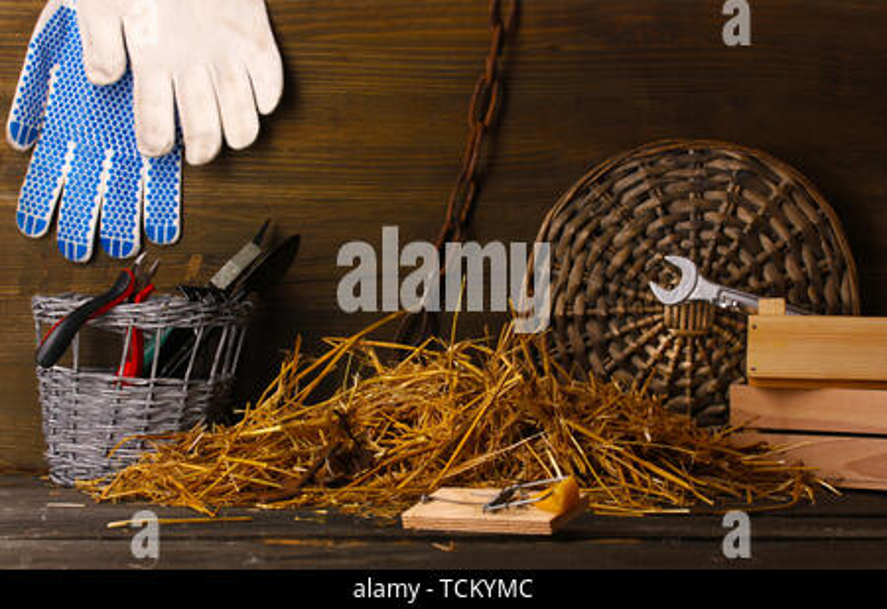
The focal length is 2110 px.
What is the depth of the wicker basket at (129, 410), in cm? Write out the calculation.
Edge pixels: (31, 305), (252, 305)
Physical size across the view ≈ 17.0 cm
Apparent size = 252 - 31 = 221 px
Depth = focal length × physical size / apparent size = 2110 × 17.0 / 221 = 162.3 cm
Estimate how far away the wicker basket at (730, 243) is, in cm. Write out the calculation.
Edge pixels: (551, 279), (859, 279)
Physical size across the view ≈ 24.8 cm
Apparent size = 859 - 551 = 308 px
Depth = focal length × physical size / apparent size = 2110 × 24.8 / 308 = 169.9 cm
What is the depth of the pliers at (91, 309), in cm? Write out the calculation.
Edge pixels: (35, 361), (157, 262)
Physical size across the view ≈ 11.9 cm
Apparent size = √((157 - 35)² + (361 - 262)²) = 157 px
Depth = focal length × physical size / apparent size = 2110 × 11.9 / 157 = 159.9 cm
